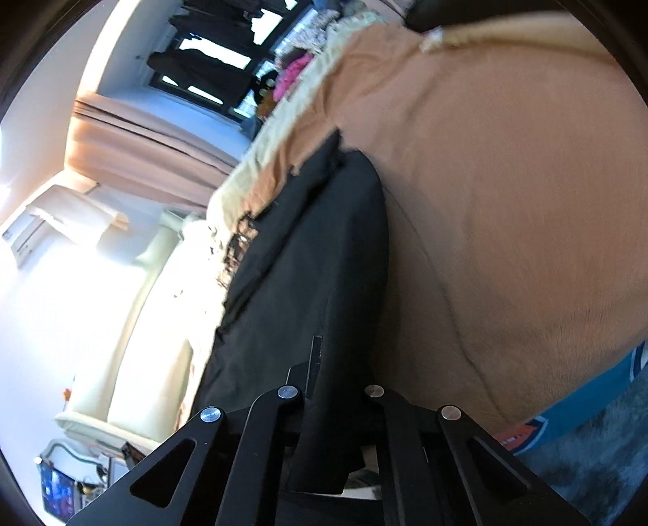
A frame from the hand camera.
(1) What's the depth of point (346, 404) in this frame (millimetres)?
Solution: 78 millimetres
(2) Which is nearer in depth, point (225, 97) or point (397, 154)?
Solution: point (397, 154)
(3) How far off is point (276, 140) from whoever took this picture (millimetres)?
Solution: 977 millimetres
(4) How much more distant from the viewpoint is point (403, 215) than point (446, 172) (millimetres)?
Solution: 25 millimetres
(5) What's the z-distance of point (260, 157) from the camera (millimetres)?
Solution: 1097 millimetres
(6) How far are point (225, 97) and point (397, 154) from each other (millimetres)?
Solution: 1998 millimetres
